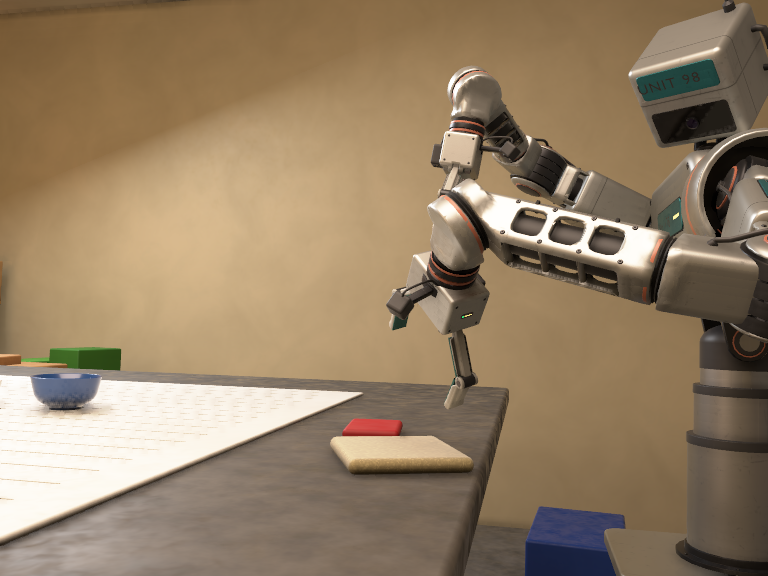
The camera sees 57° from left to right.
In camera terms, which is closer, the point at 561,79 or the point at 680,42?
the point at 680,42

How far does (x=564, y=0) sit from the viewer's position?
344.5 cm

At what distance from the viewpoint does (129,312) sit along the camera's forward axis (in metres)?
3.82

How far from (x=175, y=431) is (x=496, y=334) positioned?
2493 mm

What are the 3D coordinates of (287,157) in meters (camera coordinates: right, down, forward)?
(-0.507, -0.686, 3.690)

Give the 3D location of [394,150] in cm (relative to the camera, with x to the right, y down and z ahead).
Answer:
(5.3, -70.0, 357.6)

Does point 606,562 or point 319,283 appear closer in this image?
point 606,562

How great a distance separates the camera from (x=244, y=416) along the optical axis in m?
1.28

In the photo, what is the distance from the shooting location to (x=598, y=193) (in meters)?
1.50

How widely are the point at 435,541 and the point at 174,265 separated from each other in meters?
3.42

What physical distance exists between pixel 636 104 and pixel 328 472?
9.863 feet

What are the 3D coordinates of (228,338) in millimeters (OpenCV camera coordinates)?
(-820, 266, 3701)

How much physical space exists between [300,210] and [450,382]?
3.852 feet

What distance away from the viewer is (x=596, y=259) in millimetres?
718

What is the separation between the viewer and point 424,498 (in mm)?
743

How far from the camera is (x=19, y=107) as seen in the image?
158.86 inches

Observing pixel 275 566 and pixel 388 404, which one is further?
pixel 388 404

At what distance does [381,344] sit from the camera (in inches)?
139.14

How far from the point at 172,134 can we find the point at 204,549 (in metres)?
3.58

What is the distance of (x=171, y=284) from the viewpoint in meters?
3.78

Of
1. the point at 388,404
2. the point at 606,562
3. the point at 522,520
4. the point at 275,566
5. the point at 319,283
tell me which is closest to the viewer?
the point at 275,566

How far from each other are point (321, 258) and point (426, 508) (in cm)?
296.6

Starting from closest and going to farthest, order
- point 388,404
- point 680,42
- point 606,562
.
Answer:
point 680,42
point 388,404
point 606,562
